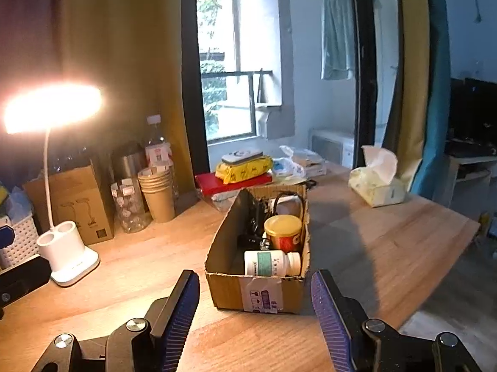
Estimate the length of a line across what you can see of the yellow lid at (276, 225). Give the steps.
Physical span ≈ 5.5 cm
Edge pixels: (264, 225), (301, 225)
Span in pixels = 301 − 264 = 37 px
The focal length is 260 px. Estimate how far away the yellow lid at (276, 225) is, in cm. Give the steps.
Depth = focal length × physical span / span in pixels = 260 × 5.5 / 37 = 38.6 cm
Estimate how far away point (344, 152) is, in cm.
229.2
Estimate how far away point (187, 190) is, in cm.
68.5
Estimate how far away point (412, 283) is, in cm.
32.3
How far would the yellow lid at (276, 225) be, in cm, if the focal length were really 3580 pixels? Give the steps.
Depth = focal length × physical span / span in pixels = 3580 × 5.5 / 37 = 532.2 cm
